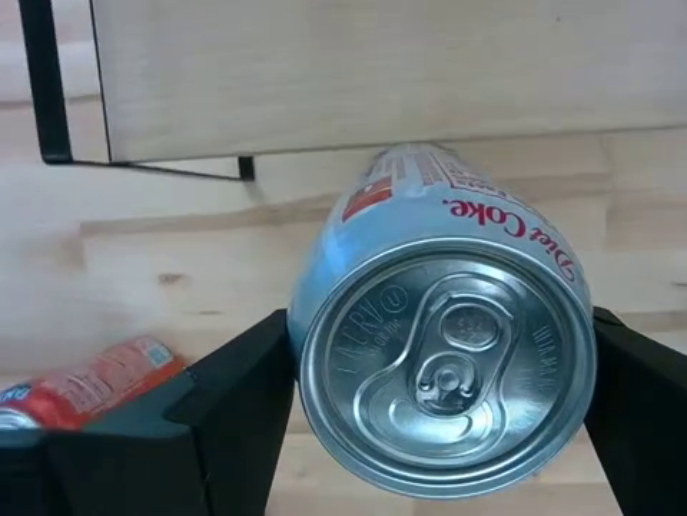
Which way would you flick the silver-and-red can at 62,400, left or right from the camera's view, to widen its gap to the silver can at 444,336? Left.
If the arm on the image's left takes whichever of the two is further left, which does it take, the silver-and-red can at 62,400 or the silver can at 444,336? The silver-and-red can.
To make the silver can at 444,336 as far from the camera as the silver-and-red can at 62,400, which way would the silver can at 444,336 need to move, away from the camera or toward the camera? Away from the camera.
